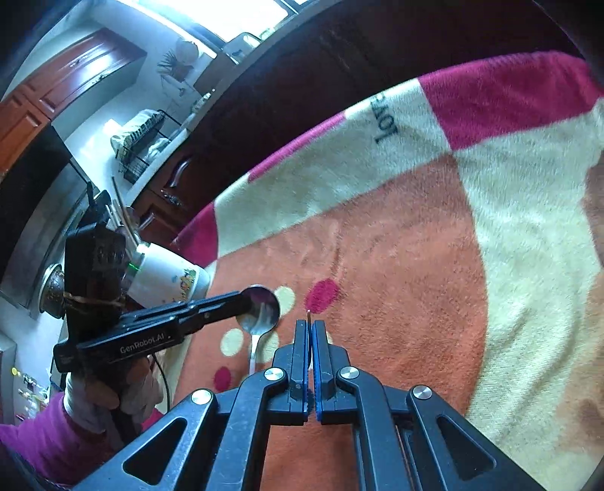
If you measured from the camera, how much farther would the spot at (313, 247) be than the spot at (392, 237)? Roughly 5.4 cm
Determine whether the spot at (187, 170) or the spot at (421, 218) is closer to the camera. The spot at (421, 218)
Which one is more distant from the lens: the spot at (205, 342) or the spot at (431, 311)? The spot at (205, 342)
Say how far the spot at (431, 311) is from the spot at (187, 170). Roughly 115.6 cm
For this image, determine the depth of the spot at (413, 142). Roughly 15.8 cm
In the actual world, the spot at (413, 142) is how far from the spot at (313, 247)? Roughly 13.2 cm
